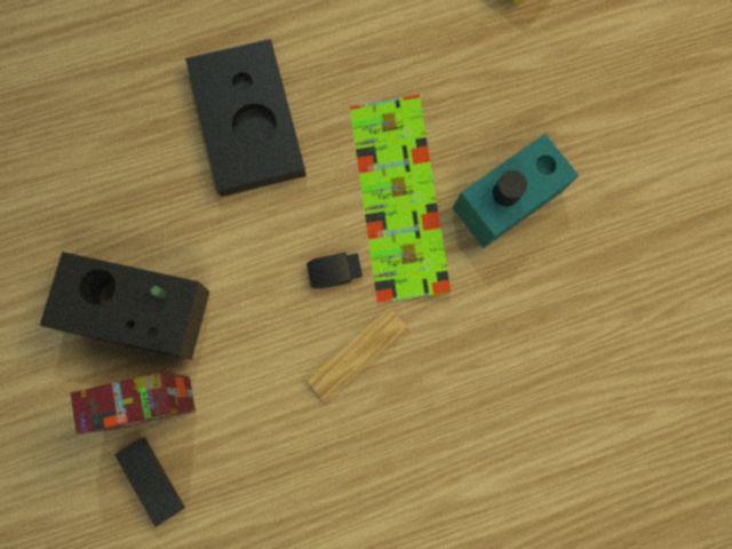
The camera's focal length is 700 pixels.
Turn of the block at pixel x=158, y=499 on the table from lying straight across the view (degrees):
57
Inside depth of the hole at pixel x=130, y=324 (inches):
0.4
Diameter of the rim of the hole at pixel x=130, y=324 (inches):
0.2
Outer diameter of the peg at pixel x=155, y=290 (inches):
0.2
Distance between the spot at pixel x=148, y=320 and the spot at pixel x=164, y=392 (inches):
2.4
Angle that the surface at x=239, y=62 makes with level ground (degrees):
0
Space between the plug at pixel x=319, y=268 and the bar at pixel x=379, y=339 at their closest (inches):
1.1
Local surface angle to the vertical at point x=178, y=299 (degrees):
90
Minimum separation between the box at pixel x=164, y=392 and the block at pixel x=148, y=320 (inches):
0.4
